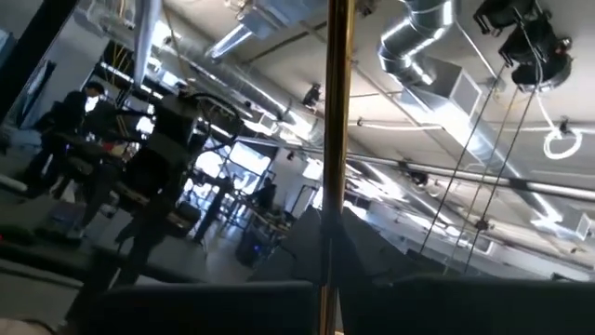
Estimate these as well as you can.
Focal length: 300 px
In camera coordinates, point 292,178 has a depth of 5125 millimeters.
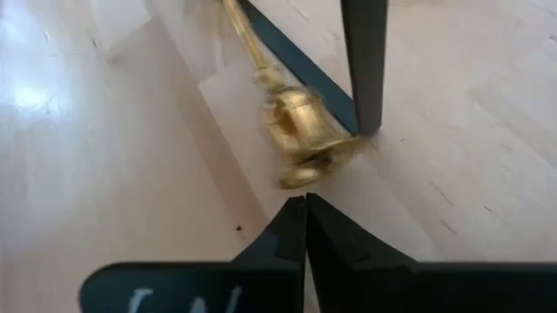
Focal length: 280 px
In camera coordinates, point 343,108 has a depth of 121 millimeters.
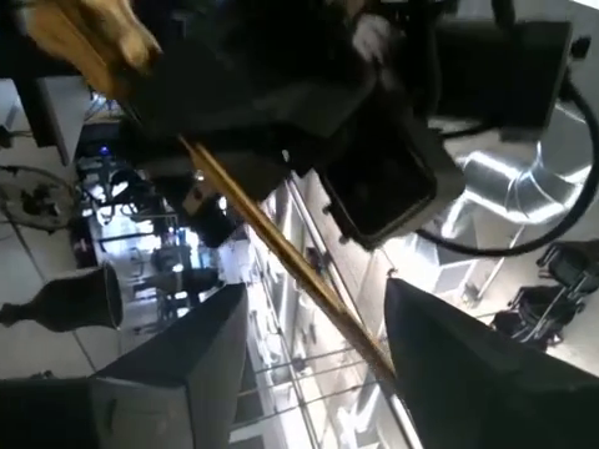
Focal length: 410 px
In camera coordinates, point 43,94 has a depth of 792 millimeters.
